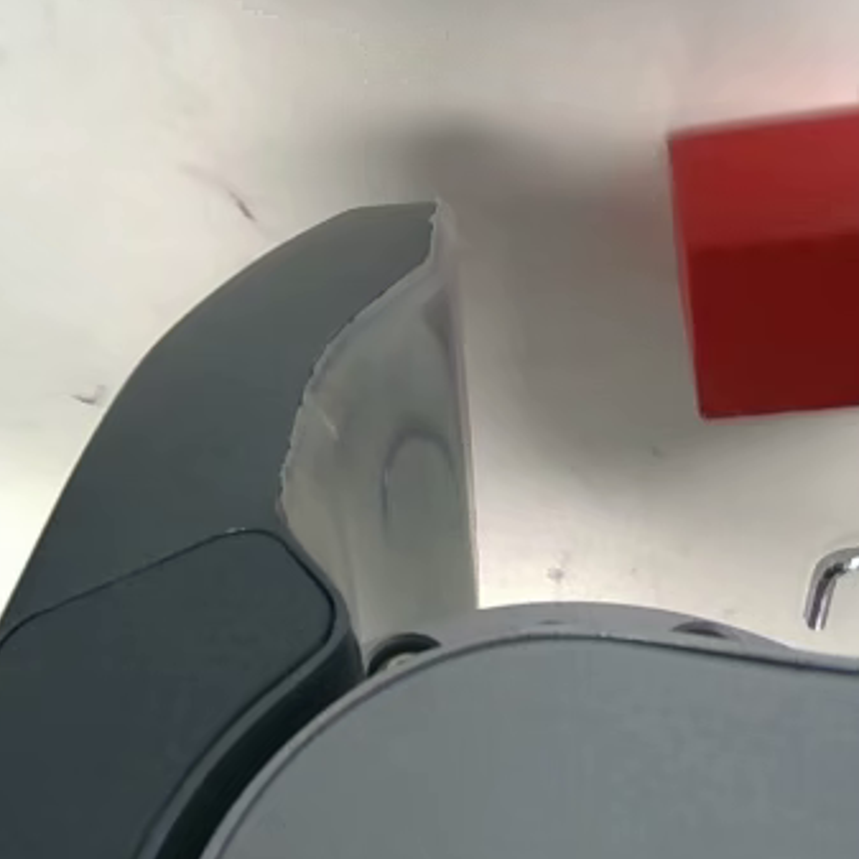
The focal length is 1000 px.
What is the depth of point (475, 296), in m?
0.222
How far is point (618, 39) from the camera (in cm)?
18.2
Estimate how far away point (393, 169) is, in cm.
20.3
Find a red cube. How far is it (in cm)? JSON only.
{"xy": [801, 212], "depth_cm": 16.3}
